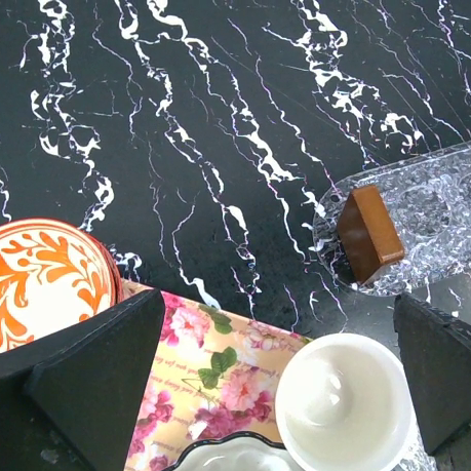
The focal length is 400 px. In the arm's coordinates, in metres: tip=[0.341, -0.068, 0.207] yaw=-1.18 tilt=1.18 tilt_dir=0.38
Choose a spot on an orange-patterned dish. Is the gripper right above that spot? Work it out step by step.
Orange-patterned dish: pixel (37, 276)
Where the gripper would land: (274, 344)
Gap right in the image ~ -0.185 m
Gap up in the image ~ 0.047 m
Image right, in the arm's axes = (cos(yaw), sin(yaw)) = (cos(-1.18), sin(-1.18)) = (0.381, -0.925)
Image up, in the arm's axes = (-sin(yaw), cos(yaw)) = (0.925, 0.381)
Move = gap right * image right + gap up * image up = -0.185 * (0.381, -0.925) + 0.047 * (0.925, 0.381) = (-0.027, 0.189) m
Goal = tip + move = (0.341, -0.068) + (-0.027, 0.189) = (0.314, 0.121) m
Distance to move = sqrt((-0.027)**2 + 0.189**2) = 0.191 m
Lined up (within 0.02 m)? 0.191 >= 0.02, so no
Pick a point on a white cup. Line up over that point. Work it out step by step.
White cup: pixel (345, 415)
Where the gripper would land: (274, 344)
Gap right in the image ~ 0.052 m
Gap up in the image ~ -0.052 m
Image right, in the arm's axes = (cos(yaw), sin(yaw)) = (cos(-1.18), sin(-1.18)) = (0.381, -0.925)
Image up, in the arm's axes = (-sin(yaw), cos(yaw)) = (0.925, 0.381)
Move = gap right * image right + gap up * image up = 0.052 * (0.381, -0.925) + (-0.052) * (0.925, 0.381) = (-0.028, -0.068) m
Goal = tip + move = (0.341, -0.068) + (-0.028, -0.068) = (0.313, -0.136) m
Distance to move = sqrt((-0.028)**2 + (-0.068)**2) = 0.074 m
Already lined up (within 0.02 m)? 0.074 >= 0.02, so no
